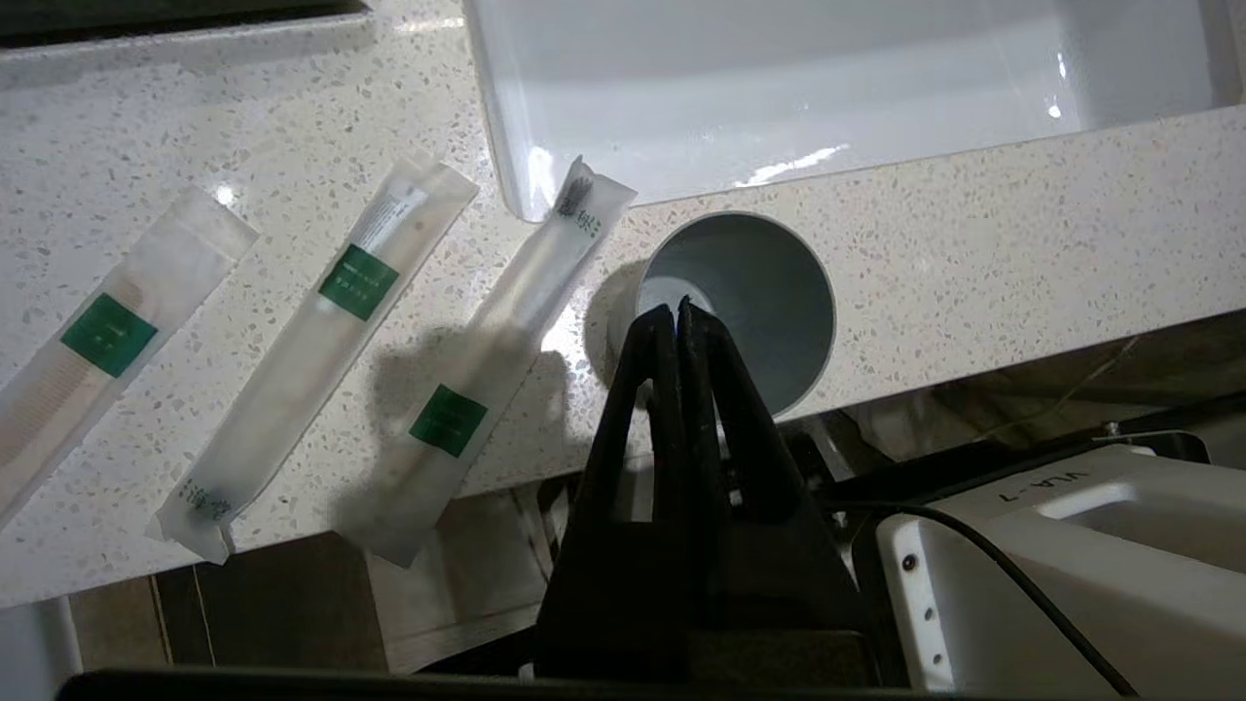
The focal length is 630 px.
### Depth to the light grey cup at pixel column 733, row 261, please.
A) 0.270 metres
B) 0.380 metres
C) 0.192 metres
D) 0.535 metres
A

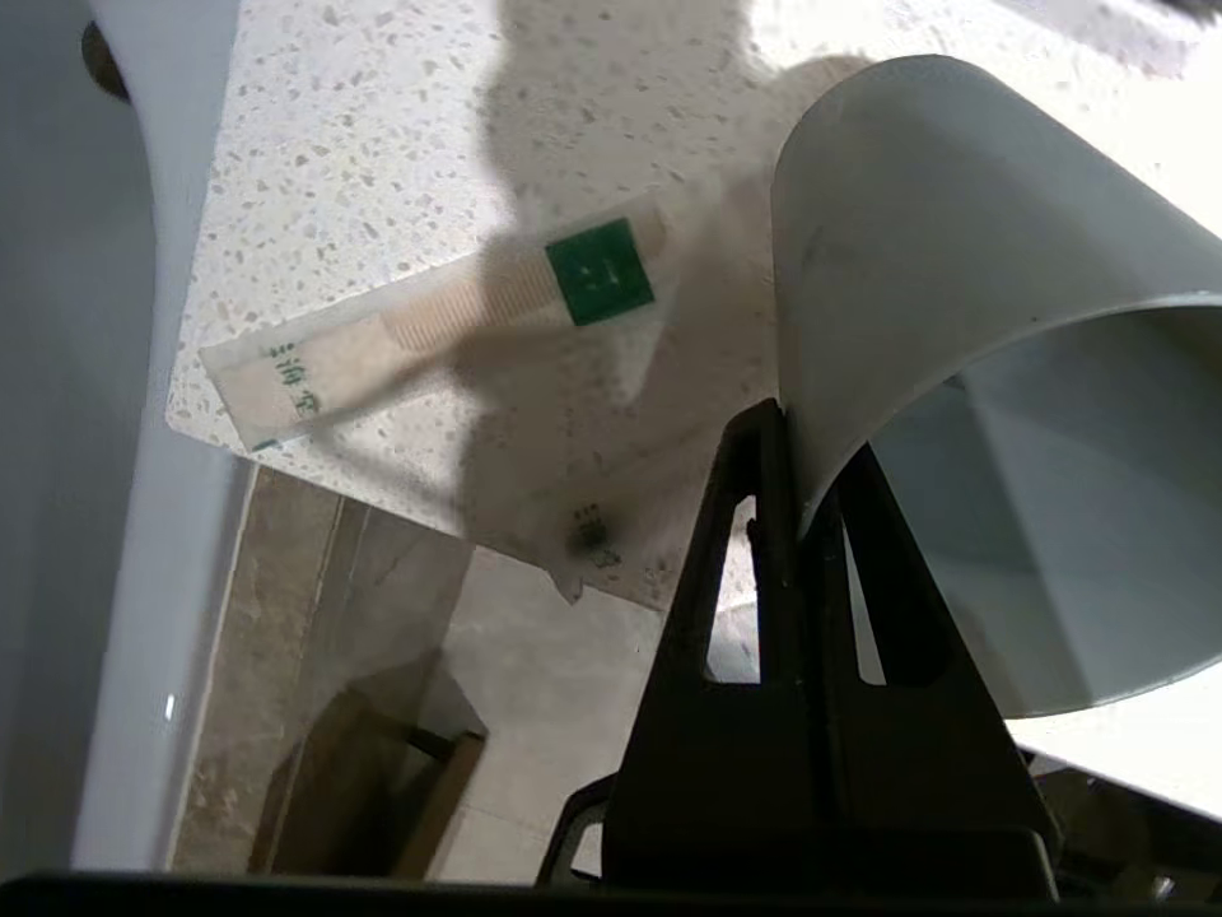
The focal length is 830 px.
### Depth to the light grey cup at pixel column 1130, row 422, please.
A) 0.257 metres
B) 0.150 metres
B

